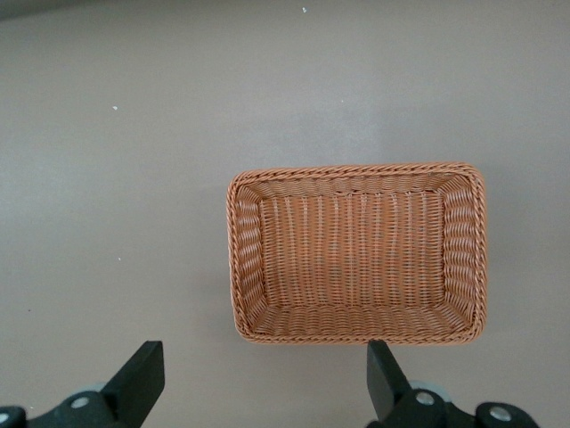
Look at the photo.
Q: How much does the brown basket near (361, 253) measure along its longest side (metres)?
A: It's about 0.338 metres long.
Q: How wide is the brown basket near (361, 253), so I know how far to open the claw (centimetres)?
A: That'd be about 23.7 centimetres.
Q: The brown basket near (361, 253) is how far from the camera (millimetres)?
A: 516 millimetres, roughly.
